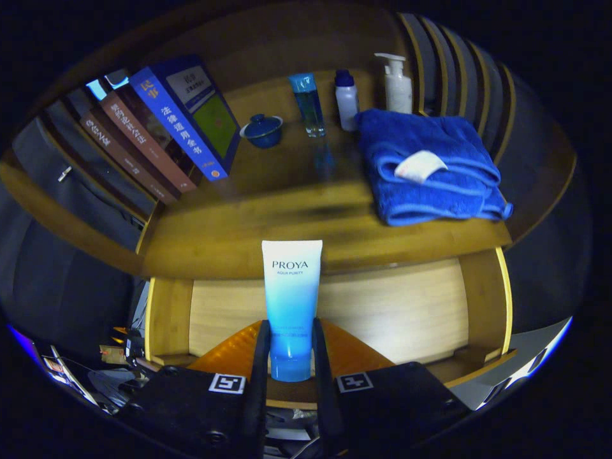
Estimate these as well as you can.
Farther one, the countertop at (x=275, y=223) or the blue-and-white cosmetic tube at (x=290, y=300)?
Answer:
The countertop.
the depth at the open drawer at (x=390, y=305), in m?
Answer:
Approximately 0.254 m.
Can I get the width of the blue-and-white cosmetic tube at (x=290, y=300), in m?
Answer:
Approximately 0.036 m.
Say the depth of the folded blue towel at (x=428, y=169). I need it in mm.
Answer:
Approximately 148 mm.
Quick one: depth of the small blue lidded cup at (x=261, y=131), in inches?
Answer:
Approximately 11.3 in.
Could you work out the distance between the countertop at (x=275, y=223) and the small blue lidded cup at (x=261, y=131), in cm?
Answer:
Approximately 17.8 cm.
